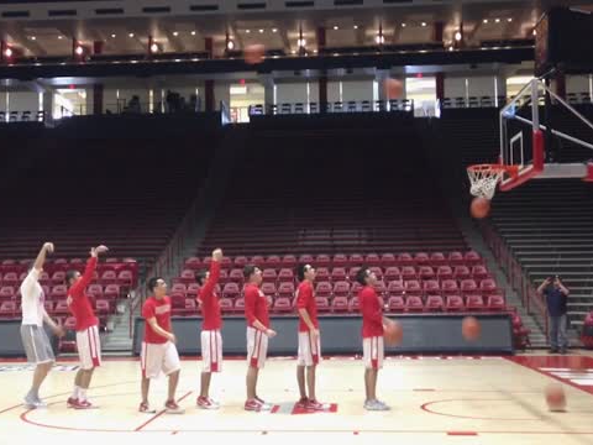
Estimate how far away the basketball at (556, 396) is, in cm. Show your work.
Opposite edges: (555, 384), (555, 412)
Physical span: about 35.1 cm
Span in pixels = 412 - 384 = 28 px
Focal length: about 730 px
Depth = focal length * physical span / span in pixels = 730 * 35.1 / 28 = 915.1 cm
